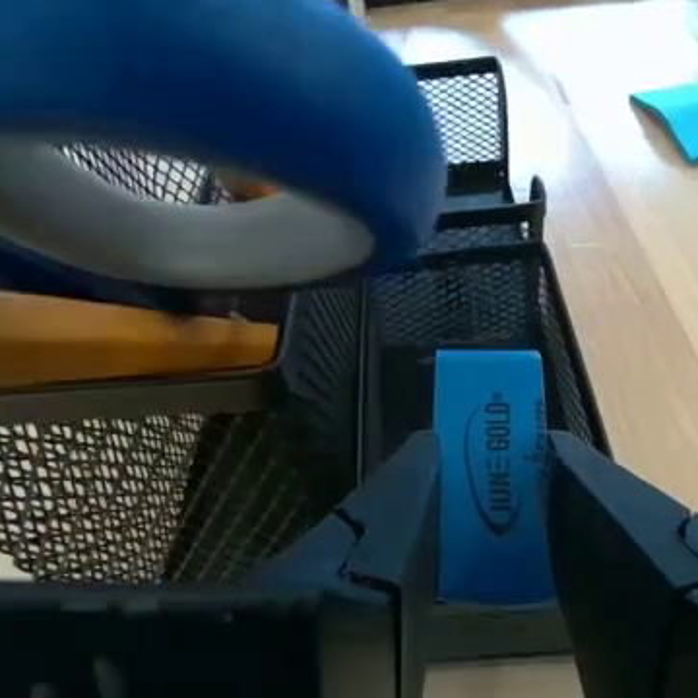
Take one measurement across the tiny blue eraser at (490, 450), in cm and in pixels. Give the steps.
True size ≈ 4.3 cm
Endpoints: (487, 350), (496, 604)
Size in pixels = √((496 − 487)² + (604 − 350)²) = 254 px
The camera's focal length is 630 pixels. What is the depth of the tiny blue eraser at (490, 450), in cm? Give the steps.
Distance = focal length × true size ÷ size in pixels = 630 × 4.3 ÷ 254 = 10.7 cm
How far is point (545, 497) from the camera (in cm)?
9.7
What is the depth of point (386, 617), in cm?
6.6
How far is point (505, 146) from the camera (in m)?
0.25
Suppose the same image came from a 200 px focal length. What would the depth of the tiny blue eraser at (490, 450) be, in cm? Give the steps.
Distance = focal length × true size ÷ size in pixels = 200 × 4.3 ÷ 254 = 3.4 cm
